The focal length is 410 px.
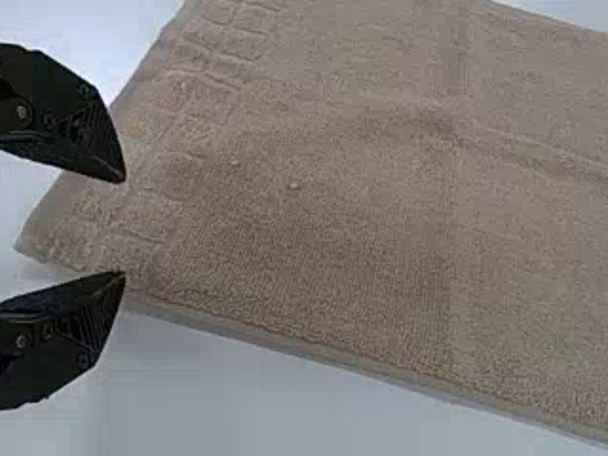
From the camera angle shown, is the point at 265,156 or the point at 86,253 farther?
the point at 265,156

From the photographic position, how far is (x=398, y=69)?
0.356 m

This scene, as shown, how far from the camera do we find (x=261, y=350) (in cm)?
21.8

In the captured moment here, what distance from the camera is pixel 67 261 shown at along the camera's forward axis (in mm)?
222

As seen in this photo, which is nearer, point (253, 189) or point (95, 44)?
point (253, 189)

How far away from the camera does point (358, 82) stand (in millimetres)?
337

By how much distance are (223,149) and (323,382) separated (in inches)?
6.39

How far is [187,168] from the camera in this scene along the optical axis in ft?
0.872

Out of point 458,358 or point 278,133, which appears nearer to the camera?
point 458,358

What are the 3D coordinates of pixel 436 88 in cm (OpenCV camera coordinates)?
(10.8, -11.6, 35.0)

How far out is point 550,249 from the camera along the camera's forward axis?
288 millimetres

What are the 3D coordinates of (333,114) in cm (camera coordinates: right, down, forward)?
(2.1, -8.4, 30.9)

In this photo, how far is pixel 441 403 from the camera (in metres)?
0.223

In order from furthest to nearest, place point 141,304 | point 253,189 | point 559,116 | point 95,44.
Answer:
point 559,116 > point 95,44 > point 253,189 > point 141,304

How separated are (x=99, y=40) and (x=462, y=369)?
346 mm

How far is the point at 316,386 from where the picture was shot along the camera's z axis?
0.214 metres

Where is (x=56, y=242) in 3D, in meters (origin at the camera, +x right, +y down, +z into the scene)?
(-0.144, 0.008, 0.226)

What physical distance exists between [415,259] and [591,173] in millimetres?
175

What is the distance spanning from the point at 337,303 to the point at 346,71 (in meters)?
0.202

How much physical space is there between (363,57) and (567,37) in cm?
22.1

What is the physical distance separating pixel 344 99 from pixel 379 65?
0.198 feet

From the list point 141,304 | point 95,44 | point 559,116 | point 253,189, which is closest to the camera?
point 141,304

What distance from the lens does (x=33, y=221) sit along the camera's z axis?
23.0 centimetres
